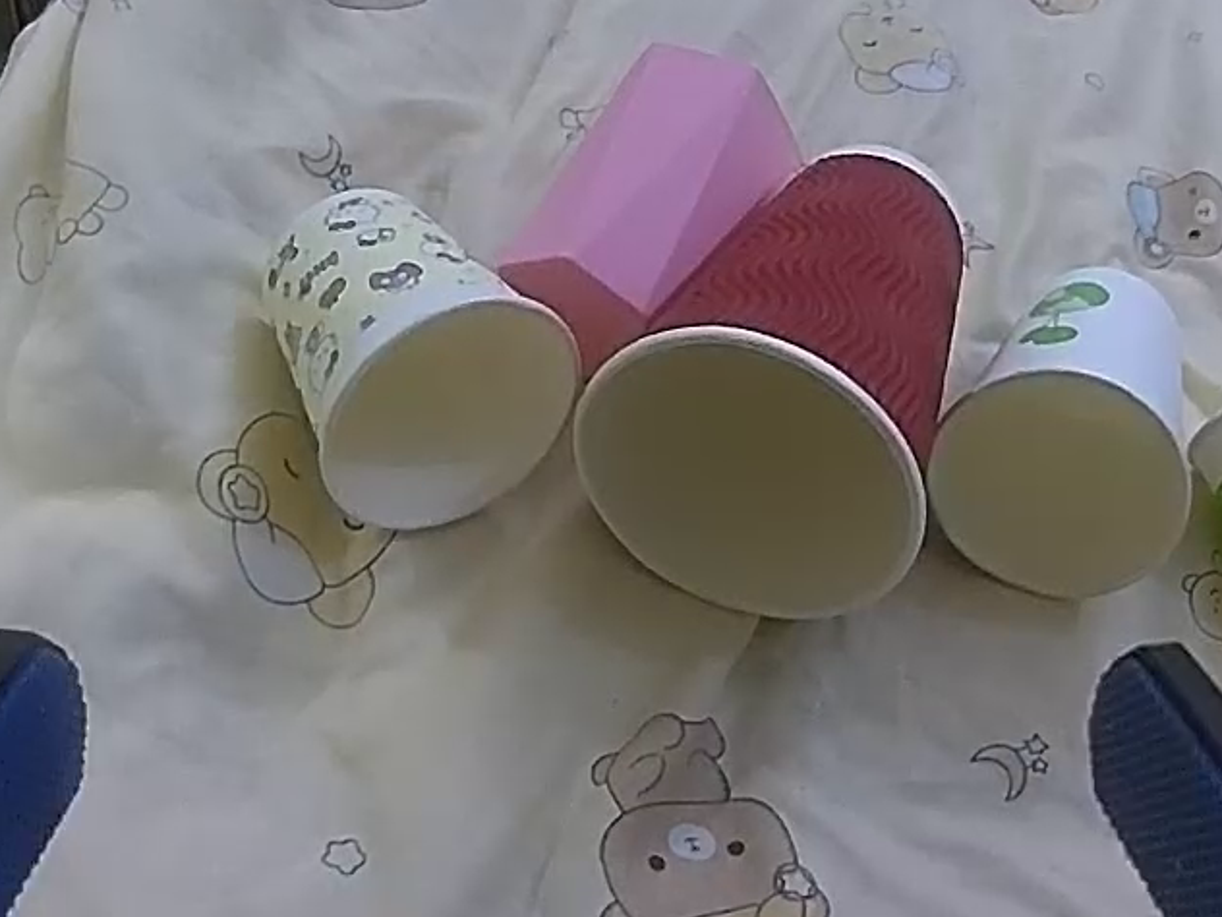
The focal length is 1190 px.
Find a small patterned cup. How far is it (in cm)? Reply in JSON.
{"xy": [414, 351], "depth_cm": 27.3}
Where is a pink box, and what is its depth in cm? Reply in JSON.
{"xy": [666, 169], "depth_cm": 34.2}
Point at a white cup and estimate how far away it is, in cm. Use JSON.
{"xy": [1068, 430], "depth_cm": 27.9}
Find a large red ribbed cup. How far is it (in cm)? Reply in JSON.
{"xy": [780, 393], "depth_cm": 25.4}
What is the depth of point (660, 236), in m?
0.332
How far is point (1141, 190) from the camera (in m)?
0.430
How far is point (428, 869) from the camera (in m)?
0.240
